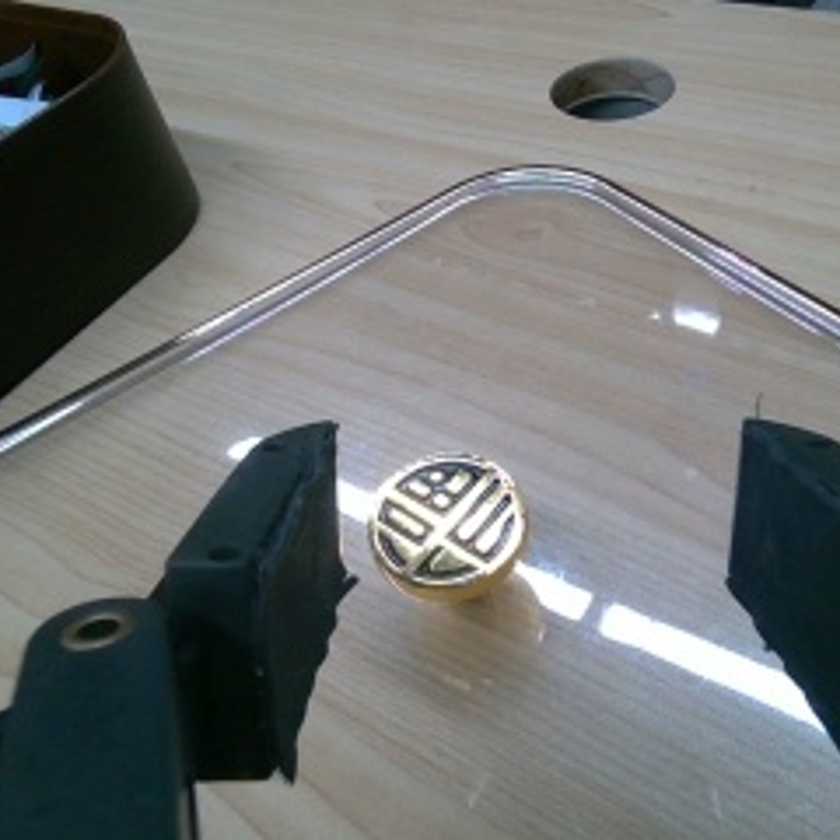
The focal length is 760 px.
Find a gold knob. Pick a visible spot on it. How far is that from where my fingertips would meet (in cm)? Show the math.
Where the fingertips would meet: at (531, 464), depth ≈ 11.2 cm
Gold knob: at (449, 523), depth ≈ 15.5 cm
Forward = object depth − fingertip depth = 15.5 − 11.2 = 4.3 cm
Right of the fingertips ≈ -1.3 cm
Down from the fingertips ≈ 1.5 cm
Total distance = √(forward² + right² + down²) = √(4.3² + (-1.3)² + 1.5²) = 4.7 cm
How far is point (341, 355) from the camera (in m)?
0.233
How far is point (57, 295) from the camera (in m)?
0.244
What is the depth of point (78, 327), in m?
0.256
